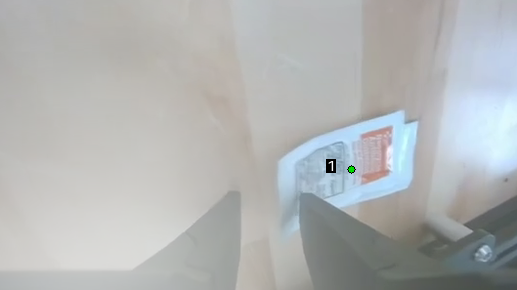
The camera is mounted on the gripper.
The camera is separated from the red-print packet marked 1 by 129 mm.
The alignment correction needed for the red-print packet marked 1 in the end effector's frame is 34 mm to the right and 3 mm up.
